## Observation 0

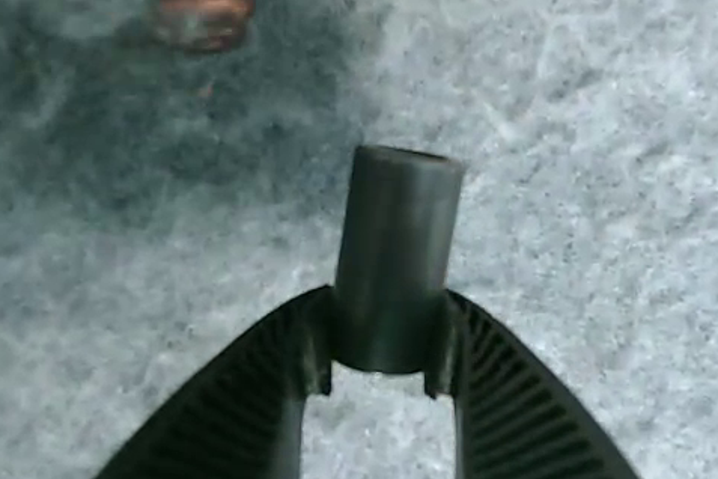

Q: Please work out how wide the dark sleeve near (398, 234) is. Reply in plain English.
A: From the image, the width of the dark sleeve near (398, 234) is estimated at 1.8 cm.
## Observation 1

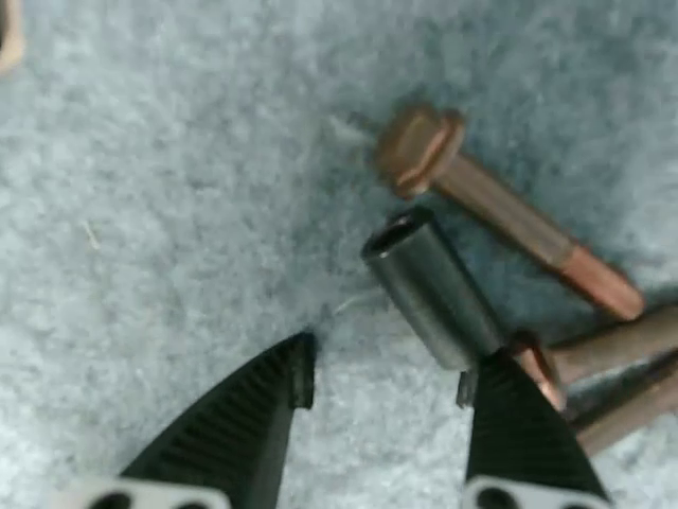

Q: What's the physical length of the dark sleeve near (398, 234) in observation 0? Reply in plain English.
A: Measured along its longest side, the dark sleeve near (398, 234) in observation 0 is about 3.8 cm.
